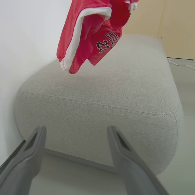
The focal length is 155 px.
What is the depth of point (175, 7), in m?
1.541
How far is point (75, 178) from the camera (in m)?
0.601
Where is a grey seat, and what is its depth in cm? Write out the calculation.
Pixel: (114, 87)
Opposite edges: (16, 94), (182, 107)
Size in the image = √((182 − 16)² + (107 − 94)²) = 167 px
True size ≈ 52.3 cm
Distance = focal length × true size / size in the image = 155 × 52.3 / 167 = 48.5 cm
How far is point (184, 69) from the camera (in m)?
1.587
